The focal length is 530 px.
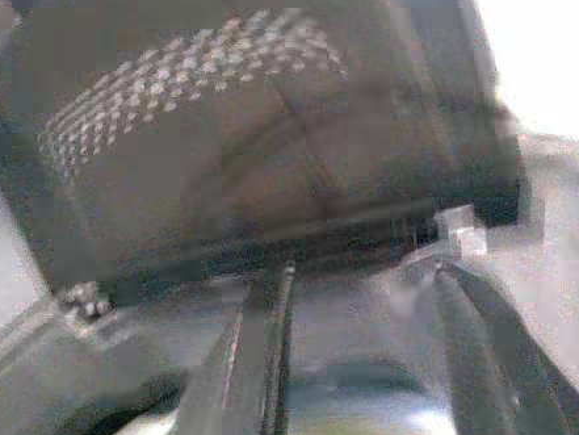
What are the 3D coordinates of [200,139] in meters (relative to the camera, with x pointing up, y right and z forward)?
(0.058, -0.066, 0.398)

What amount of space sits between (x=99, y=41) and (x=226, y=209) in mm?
174

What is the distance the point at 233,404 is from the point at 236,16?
369mm

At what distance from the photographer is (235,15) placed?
1.300 feet

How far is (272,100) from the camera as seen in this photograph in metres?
0.36

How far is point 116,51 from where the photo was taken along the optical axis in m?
0.43

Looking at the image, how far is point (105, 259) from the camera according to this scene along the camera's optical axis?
48.2 centimetres

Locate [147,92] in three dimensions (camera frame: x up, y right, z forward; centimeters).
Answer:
(9.4, -10.7, 40.5)

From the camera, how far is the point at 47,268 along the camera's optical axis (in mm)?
508

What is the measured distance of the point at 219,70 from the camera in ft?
1.25

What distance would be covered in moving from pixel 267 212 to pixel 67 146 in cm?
17.6

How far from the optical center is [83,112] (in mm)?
425

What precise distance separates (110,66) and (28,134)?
0.363ft

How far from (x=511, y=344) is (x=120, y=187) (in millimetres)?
405

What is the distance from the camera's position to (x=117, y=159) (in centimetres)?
43.1

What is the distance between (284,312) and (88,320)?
0.48m

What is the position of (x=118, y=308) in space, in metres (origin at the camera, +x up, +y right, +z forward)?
(-0.085, -0.159, 0.502)

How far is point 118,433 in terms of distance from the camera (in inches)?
20.09
